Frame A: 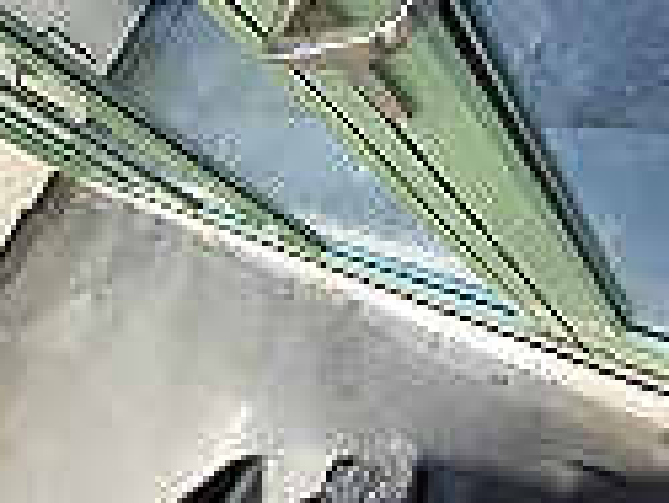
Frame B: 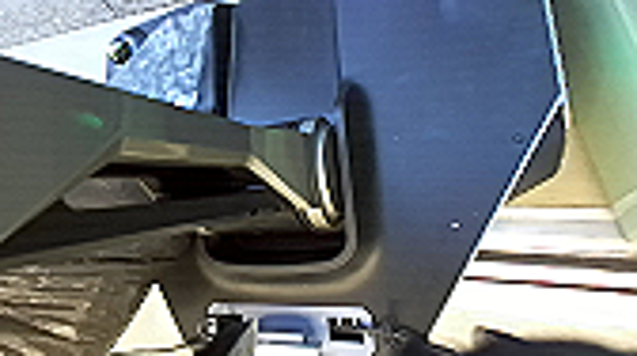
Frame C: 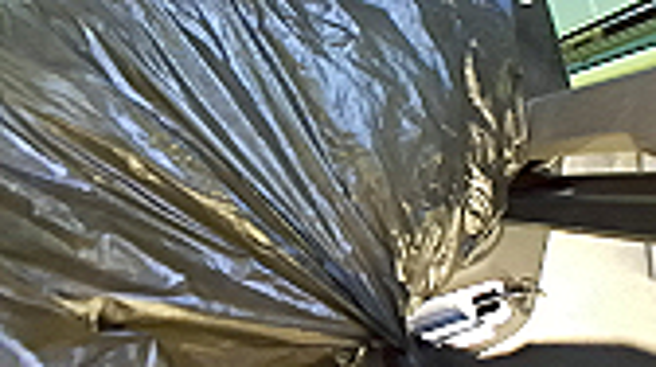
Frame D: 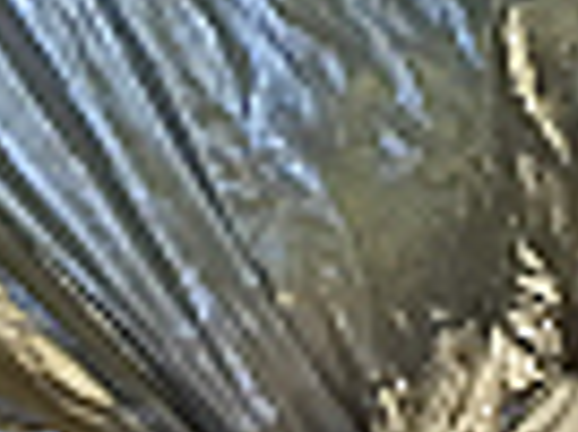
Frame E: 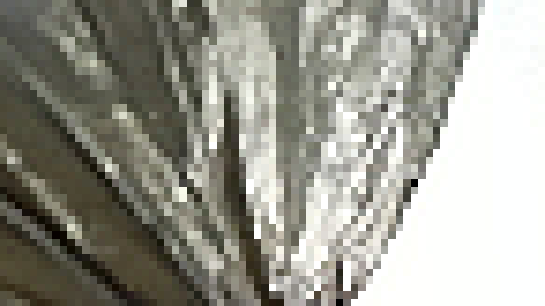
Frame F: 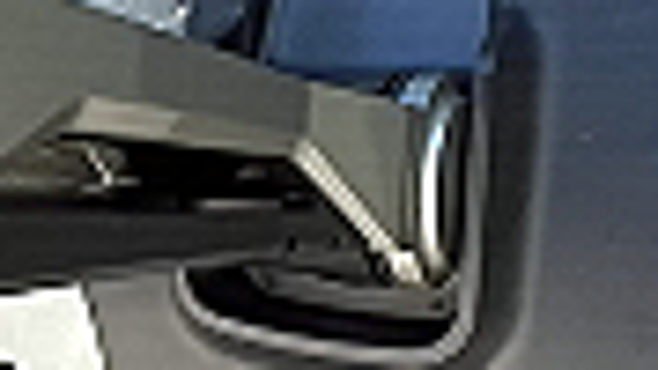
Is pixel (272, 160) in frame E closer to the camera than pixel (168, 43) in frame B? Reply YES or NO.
YES.
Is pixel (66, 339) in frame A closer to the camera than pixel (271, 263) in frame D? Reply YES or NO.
NO.
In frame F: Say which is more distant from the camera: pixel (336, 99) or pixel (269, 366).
Pixel (269, 366).
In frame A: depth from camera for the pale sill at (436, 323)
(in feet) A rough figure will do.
4 feet.
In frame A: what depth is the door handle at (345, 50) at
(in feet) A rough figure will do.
1 foot.
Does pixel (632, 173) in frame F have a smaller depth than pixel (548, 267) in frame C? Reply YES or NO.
YES.
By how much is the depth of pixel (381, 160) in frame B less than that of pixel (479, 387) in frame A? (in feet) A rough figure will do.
3 feet.
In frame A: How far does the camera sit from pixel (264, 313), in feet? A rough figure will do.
6 feet.
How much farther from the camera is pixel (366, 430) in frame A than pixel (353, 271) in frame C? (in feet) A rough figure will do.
4 feet.
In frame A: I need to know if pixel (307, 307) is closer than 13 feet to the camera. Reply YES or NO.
YES.
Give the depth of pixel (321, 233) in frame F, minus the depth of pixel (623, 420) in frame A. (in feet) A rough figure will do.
-2 feet.
